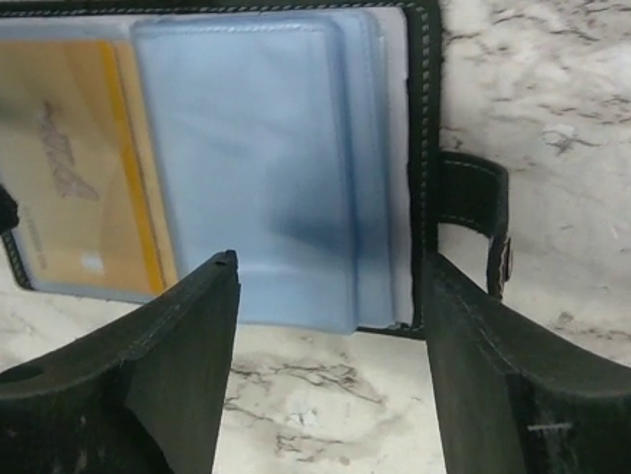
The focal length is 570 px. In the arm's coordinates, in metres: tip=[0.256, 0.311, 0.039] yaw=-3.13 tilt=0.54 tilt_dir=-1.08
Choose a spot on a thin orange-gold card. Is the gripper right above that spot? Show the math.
Thin orange-gold card: pixel (59, 103)
Where the gripper would land: (344, 242)
Error right in the image ~ -0.088 m
Error up in the image ~ 0.037 m
Image right, in the arm's axes = (cos(yaw), sin(yaw)) = (cos(-3.13), sin(-3.13)) = (-1.000, -0.012)
Image up, in the arm's axes = (-sin(yaw), cos(yaw)) = (0.012, -1.000)
Move = error right * image right + error up * image up = -0.088 * (-1.000, -0.012) + 0.037 * (0.012, -1.000) = (0.088, -0.036) m
New position = tip + move = (0.256, 0.311) + (0.088, -0.036) = (0.344, 0.275) m
Length of the move = sqrt(0.088**2 + (-0.036)**2) = 0.095 m
Lined up (within 0.02 m)? 0.095 >= 0.02, so no
